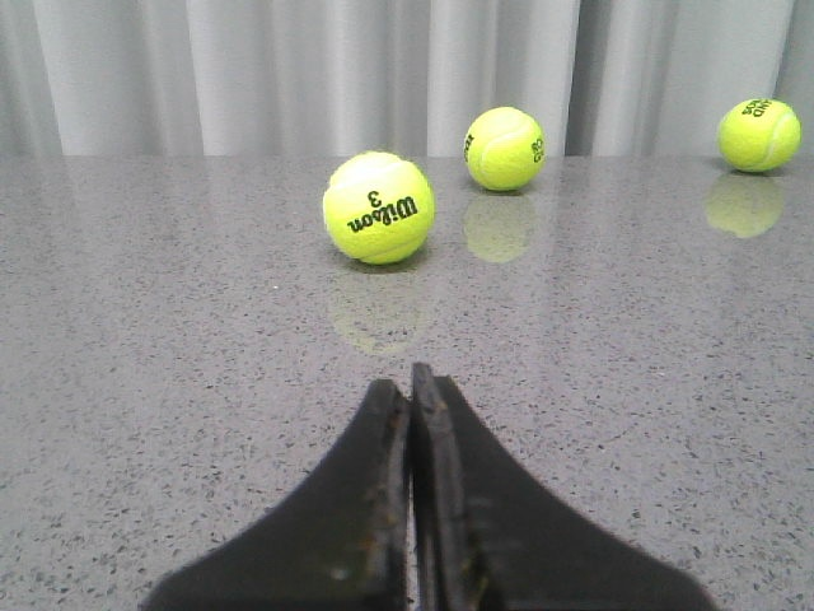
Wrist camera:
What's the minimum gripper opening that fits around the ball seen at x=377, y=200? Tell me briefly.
About 0.064 m across.
